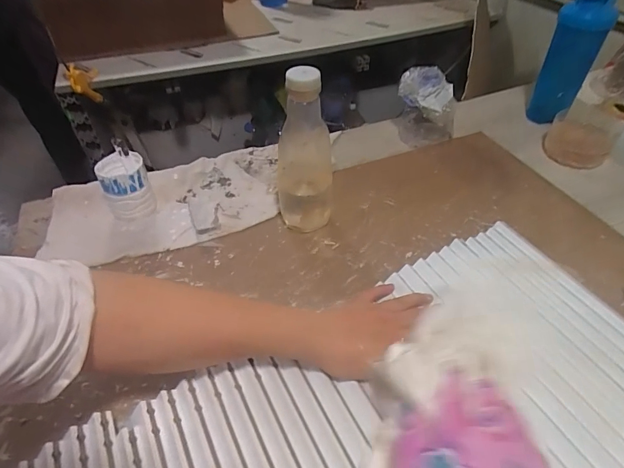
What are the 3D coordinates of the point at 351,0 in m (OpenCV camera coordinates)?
(0.147, -0.875, 1.472)

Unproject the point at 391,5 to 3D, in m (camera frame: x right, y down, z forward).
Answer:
(0.307, -0.884, 1.522)

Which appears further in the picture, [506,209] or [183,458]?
[506,209]

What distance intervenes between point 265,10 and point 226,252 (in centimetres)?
143.0

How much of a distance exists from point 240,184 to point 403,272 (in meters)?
0.335

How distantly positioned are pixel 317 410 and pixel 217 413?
3.72 inches

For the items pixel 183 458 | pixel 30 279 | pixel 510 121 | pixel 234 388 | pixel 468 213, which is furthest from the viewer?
pixel 510 121

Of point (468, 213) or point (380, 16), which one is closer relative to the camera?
point (468, 213)

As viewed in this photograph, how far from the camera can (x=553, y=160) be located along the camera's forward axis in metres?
0.714

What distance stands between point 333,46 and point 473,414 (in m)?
1.183

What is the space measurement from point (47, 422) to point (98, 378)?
5.8 centimetres

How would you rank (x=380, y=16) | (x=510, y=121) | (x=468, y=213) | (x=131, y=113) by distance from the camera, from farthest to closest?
(x=131, y=113) → (x=380, y=16) → (x=510, y=121) → (x=468, y=213)

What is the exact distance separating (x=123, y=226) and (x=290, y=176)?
0.913ft

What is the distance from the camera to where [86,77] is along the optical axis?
1080 millimetres

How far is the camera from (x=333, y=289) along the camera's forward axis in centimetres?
51.5

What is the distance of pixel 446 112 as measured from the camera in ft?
2.265

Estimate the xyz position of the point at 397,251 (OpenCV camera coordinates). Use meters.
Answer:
(0.121, 0.025, 0.560)

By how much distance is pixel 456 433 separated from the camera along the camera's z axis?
285 mm

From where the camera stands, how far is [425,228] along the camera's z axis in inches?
23.04

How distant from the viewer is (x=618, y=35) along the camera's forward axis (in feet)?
3.001

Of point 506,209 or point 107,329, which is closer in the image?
point 107,329

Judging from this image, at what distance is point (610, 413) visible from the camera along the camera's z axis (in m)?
0.365

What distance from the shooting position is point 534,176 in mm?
673
